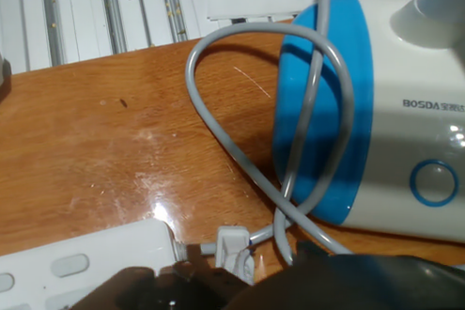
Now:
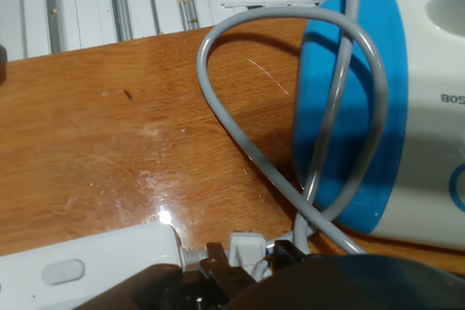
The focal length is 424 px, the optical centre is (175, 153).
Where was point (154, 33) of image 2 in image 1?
[146, 45]
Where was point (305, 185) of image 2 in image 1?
[283, 183]
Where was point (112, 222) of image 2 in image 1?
[111, 219]
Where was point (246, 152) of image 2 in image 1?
[231, 154]
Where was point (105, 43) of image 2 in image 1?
[102, 56]
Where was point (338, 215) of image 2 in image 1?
[312, 209]
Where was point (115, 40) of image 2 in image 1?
[110, 53]
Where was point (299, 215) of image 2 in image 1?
[278, 210]
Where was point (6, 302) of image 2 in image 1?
[20, 294]
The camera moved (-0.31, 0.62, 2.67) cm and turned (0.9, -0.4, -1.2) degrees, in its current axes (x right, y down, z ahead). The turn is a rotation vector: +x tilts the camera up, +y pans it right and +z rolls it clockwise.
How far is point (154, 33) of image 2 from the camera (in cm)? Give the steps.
In image 1: (146, 45)
Lens distortion: small
Corrected for the turn = (146, 45) rotated by (-0.9, 0.4, 1.2) degrees = (151, 52)
Shift in y = 52 - 33 = 19 px
Pixels from centre = 52 - 153 = -101 px
Depth = (focal length * move down - pixels from centre * move ahead) / shift = (424 * 0.62 - (-101) * 2.67) / 19 = (262.88 - (-269.67)) / 19 = 532.55 / 19 = 28.0 cm
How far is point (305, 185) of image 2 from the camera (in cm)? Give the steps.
In image 1: (283, 183)
Lens distortion: small
Corrected for the turn = (283, 183) rotated by (-0.9, 0.4, 1.2) degrees = (286, 192)
Shift in x = 286 - 305 = -19 px
Pixels from centre = 286 - 175 = 111 px
Depth = (focal length * move right - pixels from centre * move ahead) / shift = (424 * (-0.31) - 111 * 2.67) / (-19) = (-131.44 - 296.37) / (-19) = -427.81 / (-19) = 22.5 cm
